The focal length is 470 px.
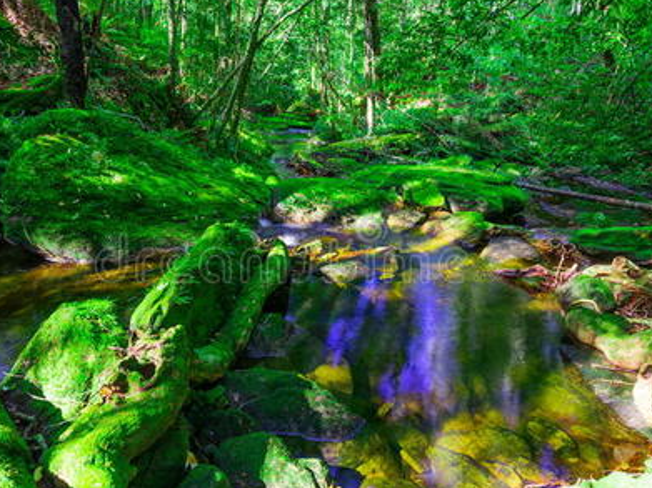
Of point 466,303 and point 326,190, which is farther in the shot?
point 326,190

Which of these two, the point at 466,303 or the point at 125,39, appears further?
the point at 125,39

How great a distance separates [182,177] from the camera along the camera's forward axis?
7.84m

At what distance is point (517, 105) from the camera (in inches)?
627

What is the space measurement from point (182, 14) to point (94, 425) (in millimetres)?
15908

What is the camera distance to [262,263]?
5.62 meters

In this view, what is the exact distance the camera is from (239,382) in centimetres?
376

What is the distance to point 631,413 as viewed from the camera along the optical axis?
3.88 meters

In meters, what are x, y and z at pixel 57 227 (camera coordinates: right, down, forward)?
(-3.62, -0.23, 6.12)

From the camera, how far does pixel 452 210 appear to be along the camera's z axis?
31.0ft

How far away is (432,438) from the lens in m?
3.60

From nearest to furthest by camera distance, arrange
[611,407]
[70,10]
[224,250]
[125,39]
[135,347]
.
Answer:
[135,347] → [611,407] → [224,250] → [70,10] → [125,39]

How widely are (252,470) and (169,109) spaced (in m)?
11.4

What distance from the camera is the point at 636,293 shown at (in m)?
5.43

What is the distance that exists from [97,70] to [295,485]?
40.7 ft

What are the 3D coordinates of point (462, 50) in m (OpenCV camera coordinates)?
(1.32, -1.90, 4.80)

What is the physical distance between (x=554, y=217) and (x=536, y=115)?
7.44 ft

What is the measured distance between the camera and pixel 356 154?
14128mm

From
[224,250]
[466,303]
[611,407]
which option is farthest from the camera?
[466,303]

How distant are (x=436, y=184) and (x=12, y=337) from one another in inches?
307

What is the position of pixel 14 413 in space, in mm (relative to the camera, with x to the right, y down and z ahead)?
(-1980, 1078, 2858)

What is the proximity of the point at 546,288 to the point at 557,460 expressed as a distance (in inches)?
132

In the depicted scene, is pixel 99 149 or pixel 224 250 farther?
pixel 99 149
